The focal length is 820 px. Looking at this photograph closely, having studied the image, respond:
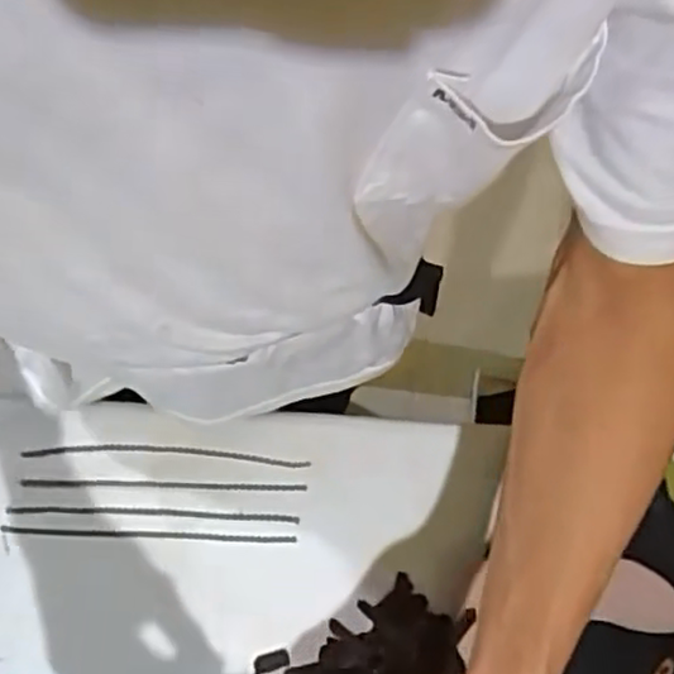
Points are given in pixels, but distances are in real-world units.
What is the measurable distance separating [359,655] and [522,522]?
301 mm

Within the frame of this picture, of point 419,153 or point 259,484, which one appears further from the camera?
point 259,484

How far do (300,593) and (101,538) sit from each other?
0.168 metres

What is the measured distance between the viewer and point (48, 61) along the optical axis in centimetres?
24.0

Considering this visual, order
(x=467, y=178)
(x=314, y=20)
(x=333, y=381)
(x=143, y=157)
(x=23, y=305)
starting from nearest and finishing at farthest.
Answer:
(x=314, y=20) → (x=143, y=157) → (x=467, y=178) → (x=23, y=305) → (x=333, y=381)

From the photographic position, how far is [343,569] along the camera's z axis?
2.204 ft

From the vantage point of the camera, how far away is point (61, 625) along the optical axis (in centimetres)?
65.3

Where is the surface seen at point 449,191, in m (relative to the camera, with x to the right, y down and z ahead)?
(0.052, -0.068, 0.387)

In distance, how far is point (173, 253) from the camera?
369 mm

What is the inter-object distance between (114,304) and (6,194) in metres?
0.105

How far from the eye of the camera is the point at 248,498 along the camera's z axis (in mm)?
685

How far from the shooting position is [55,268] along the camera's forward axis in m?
0.379

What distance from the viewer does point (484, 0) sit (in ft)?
0.814

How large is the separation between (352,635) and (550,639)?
0.299 meters

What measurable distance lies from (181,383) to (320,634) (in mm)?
237

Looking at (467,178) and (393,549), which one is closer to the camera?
(467,178)

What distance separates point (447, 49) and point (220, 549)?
50.7 centimetres

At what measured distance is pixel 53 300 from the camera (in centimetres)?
40.8

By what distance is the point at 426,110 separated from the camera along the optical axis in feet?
0.968

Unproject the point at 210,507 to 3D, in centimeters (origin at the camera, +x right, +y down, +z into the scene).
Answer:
(-10.6, 14.1, 68.2)

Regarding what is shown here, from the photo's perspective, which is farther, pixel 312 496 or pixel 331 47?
pixel 312 496

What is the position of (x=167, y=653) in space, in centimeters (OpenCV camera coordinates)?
(-13.5, 25.0, 65.4)

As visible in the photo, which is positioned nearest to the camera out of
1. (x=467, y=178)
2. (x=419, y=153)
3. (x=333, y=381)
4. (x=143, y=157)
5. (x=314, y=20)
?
(x=314, y=20)
